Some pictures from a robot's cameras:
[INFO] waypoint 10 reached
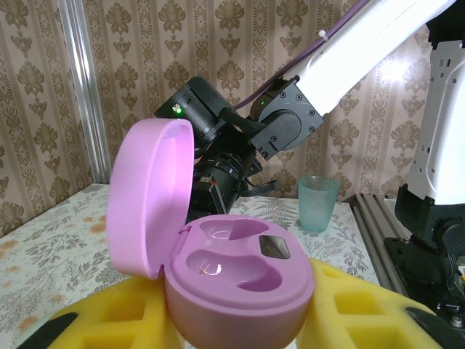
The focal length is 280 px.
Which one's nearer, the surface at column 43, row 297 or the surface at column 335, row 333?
the surface at column 335, row 333
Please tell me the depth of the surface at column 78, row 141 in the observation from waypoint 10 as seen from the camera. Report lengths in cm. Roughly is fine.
78 cm
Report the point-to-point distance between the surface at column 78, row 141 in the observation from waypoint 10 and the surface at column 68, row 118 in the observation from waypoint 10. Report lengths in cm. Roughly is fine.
7 cm
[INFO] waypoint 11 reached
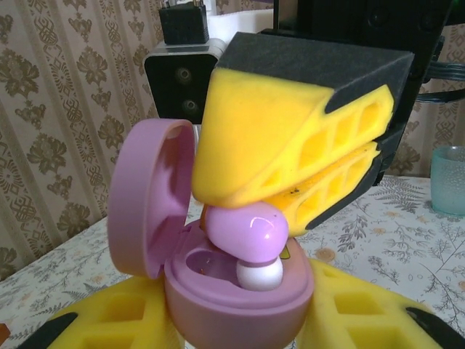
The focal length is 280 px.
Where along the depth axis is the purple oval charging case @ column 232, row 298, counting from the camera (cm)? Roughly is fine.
6 cm
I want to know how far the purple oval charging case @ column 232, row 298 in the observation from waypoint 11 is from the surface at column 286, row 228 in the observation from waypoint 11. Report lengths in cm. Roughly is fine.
2 cm
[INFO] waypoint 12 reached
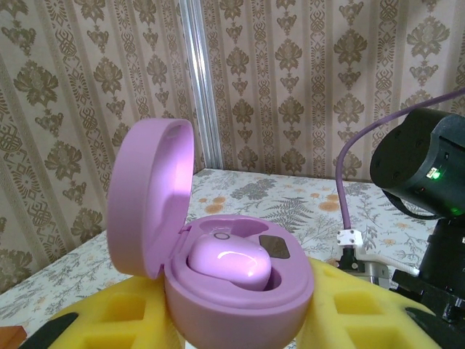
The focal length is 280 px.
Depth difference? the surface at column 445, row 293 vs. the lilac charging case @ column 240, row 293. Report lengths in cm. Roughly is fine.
13 cm
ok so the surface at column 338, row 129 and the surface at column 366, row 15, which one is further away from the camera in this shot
the surface at column 338, row 129
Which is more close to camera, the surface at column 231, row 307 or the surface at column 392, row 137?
the surface at column 231, row 307
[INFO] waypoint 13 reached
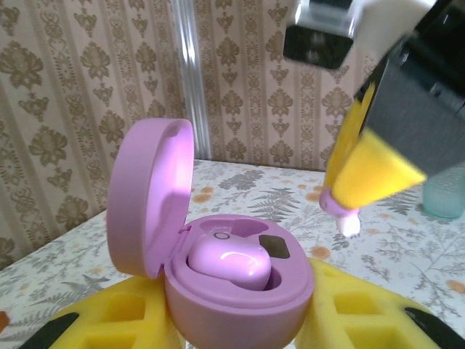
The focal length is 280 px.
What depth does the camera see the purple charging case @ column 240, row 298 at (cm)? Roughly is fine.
7 cm
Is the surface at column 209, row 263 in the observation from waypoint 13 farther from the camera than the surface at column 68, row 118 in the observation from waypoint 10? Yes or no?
no
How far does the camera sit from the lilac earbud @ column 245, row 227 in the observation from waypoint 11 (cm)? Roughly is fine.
6 cm
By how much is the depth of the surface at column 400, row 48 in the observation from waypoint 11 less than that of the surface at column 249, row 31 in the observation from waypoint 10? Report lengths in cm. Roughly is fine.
56 cm
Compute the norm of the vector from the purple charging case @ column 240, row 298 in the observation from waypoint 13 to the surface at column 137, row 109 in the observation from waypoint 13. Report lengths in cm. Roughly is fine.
68 cm
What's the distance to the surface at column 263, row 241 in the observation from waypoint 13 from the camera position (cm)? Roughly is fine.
9 cm
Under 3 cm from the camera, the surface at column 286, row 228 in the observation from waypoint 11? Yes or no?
no
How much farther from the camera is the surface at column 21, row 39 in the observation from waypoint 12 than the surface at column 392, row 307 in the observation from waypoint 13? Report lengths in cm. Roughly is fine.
38 cm
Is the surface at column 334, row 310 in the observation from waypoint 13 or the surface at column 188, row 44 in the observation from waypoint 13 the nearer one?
the surface at column 334, row 310 in the observation from waypoint 13
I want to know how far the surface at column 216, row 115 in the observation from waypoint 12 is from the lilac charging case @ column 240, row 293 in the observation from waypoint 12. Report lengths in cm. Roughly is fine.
81 cm
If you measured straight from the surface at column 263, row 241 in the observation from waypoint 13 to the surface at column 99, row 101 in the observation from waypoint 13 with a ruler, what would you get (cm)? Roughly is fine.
59 cm
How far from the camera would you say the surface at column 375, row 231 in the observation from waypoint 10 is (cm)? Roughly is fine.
57 cm
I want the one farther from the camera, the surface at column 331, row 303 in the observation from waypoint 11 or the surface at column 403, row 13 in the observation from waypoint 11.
the surface at column 403, row 13 in the observation from waypoint 11
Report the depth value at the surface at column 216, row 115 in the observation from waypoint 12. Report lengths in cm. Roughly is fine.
85 cm
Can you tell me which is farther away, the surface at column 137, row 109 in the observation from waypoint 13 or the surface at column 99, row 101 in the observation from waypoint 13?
the surface at column 137, row 109 in the observation from waypoint 13
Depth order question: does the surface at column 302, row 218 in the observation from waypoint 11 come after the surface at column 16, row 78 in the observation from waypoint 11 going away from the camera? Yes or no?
no
